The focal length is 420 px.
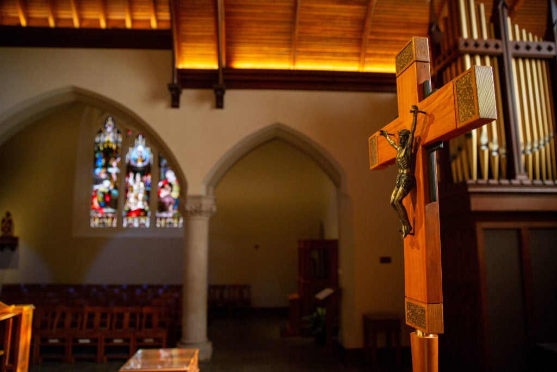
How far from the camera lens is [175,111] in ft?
21.9

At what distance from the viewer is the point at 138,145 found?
37.8 ft

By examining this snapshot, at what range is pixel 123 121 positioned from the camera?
37.3 feet

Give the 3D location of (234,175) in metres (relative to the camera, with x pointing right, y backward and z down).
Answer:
(-1.17, -11.24, -0.29)

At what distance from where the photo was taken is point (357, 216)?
6.78m

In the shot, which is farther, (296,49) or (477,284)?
(296,49)

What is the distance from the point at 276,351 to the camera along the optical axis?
700cm

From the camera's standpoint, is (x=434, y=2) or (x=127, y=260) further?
(x=127, y=260)

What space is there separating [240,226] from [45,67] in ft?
19.3

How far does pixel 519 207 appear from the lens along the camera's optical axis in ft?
14.6

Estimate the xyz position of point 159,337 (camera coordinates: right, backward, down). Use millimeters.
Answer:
(-1802, -6371, 2290)

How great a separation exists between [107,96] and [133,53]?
79cm

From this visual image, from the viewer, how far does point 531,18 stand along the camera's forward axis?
6691mm

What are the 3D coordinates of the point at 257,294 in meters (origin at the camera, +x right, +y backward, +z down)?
(-0.53, -10.78, 2.78)

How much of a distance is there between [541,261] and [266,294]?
7.22 metres

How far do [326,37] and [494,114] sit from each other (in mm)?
5432

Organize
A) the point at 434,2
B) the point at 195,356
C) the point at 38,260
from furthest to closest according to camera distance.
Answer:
the point at 38,260, the point at 434,2, the point at 195,356

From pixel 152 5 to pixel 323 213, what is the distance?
6290mm

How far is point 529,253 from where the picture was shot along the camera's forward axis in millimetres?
4574

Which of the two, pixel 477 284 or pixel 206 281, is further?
pixel 206 281

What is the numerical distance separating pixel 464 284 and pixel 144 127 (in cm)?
506

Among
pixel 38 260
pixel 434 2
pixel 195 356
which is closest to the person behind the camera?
pixel 195 356

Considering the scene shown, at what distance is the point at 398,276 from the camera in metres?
6.70
